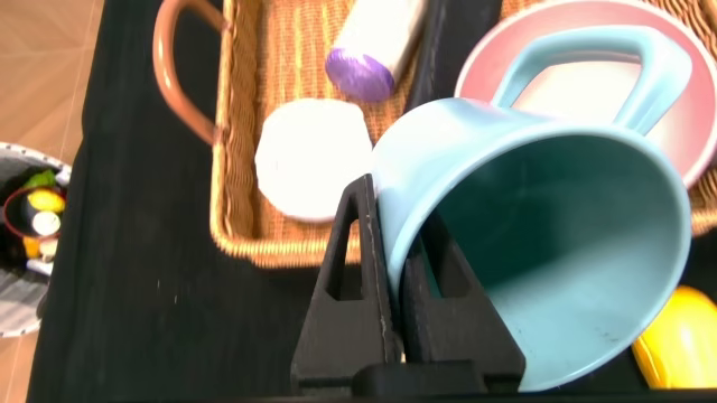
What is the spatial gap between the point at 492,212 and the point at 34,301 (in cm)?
120.6

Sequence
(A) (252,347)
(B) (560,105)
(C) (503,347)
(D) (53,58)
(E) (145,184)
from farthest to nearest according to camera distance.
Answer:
(D) (53,58) > (E) (145,184) > (A) (252,347) > (B) (560,105) > (C) (503,347)

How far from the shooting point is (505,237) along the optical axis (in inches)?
5.99

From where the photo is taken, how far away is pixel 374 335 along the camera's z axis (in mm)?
70

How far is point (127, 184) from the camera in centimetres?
35.4

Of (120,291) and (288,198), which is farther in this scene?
(120,291)

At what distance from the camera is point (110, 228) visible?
34.2 centimetres

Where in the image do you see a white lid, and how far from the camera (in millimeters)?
(312, 157), 306 millimeters

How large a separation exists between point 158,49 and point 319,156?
0.454ft

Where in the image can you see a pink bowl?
(583, 15)

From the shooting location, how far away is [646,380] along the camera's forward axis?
0.259 meters

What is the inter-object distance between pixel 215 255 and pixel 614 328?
0.296 meters

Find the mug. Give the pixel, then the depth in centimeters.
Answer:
(538, 234), 14.0 centimeters

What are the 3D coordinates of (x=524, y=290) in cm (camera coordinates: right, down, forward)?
(6.5, 3.4, 13.5)

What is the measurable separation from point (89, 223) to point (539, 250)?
0.386 metres

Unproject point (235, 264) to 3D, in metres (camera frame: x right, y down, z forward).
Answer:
(-0.102, 0.057, 0.320)

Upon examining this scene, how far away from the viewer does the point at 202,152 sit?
0.356 metres

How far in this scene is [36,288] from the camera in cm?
99.0

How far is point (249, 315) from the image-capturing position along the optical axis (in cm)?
30.5
